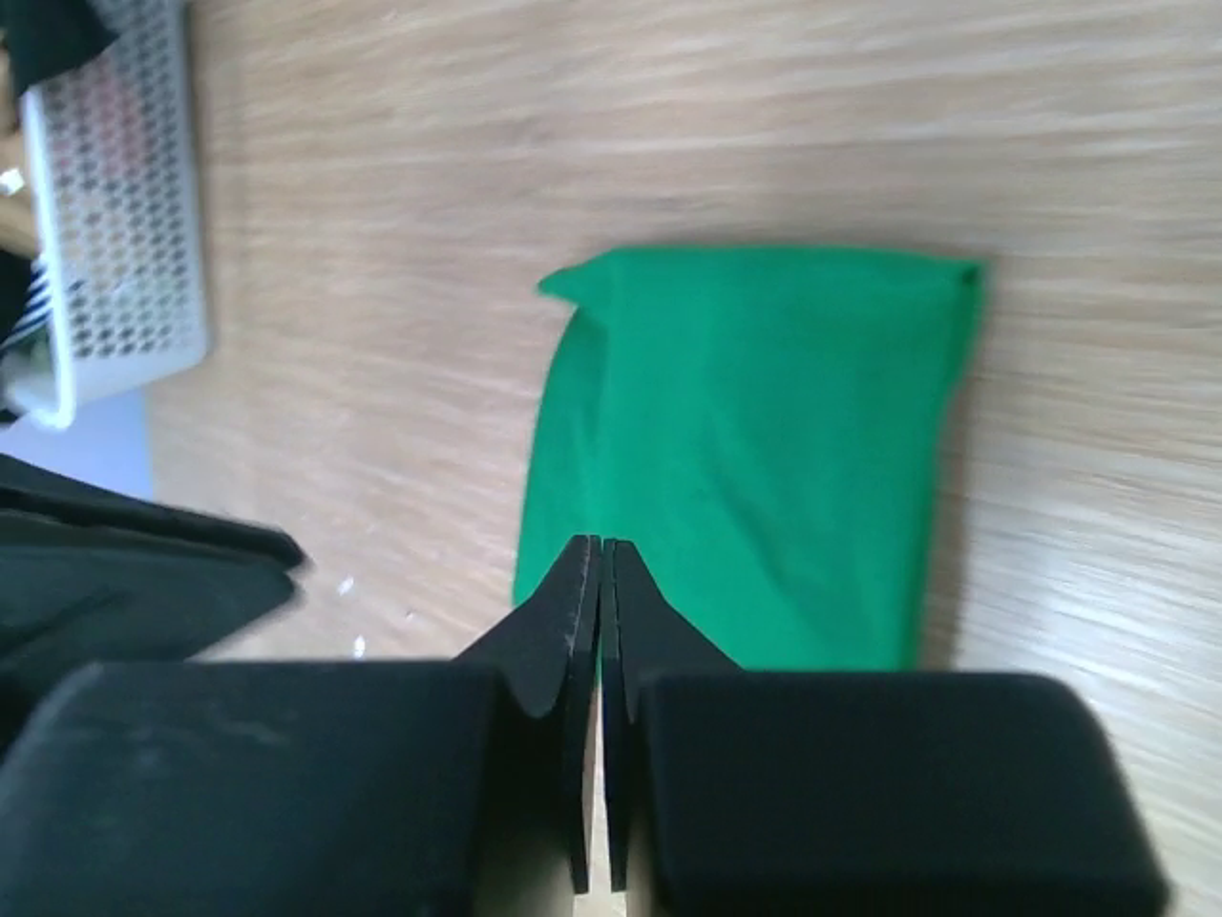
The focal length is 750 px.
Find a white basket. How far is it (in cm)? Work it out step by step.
Position in the image: (107, 125)
Edges: (37, 214), (197, 214)
Size in the image = 197 - 37 = 160 px
Physical size ~ 10.3 cm
Depth = focal length * physical size / size in the image = 750 * 10.3 / 160 = 48.3 cm
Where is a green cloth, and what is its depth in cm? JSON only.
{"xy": [745, 405], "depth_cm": 25.5}
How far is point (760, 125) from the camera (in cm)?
25.9
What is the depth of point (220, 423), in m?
0.57
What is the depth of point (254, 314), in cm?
51.1
